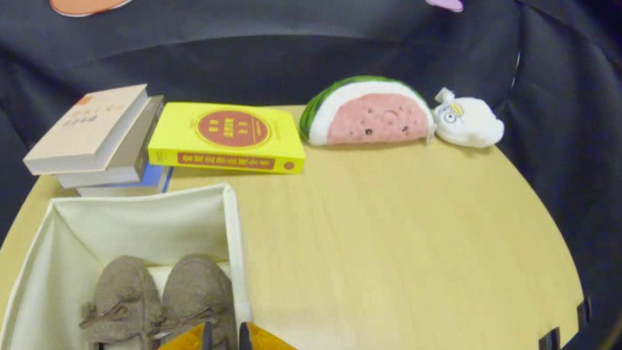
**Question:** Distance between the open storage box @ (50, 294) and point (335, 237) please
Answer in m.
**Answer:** I'd say 0.374 m.

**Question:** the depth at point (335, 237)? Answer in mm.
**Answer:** 414 mm.

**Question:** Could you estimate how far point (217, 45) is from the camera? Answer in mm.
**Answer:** Roughly 659 mm from the viewpoint.

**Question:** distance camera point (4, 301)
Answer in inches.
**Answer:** Its depth is about 7.5 in.

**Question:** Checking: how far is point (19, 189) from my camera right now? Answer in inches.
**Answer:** 23.1 in or so.

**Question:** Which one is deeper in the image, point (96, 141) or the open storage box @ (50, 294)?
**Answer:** point (96, 141)

